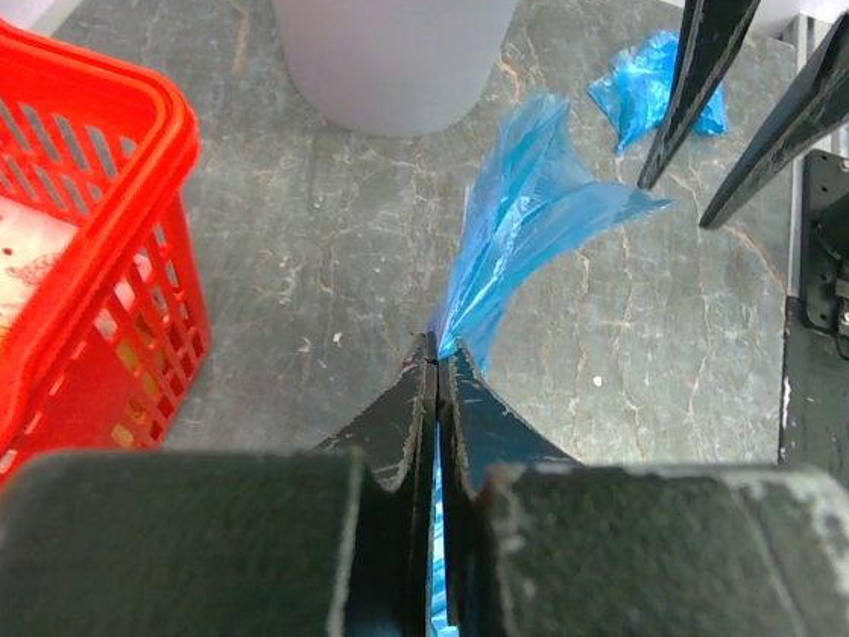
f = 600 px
**Question:** Figure out whether the basket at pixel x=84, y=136 lies left or right of the hand.
A) right B) left
**Answer:** B)

**Question:** Along the gripper's pointing direction, would the basket lie beyond a 7 cm advance?
A) Yes B) No
**Answer:** A)

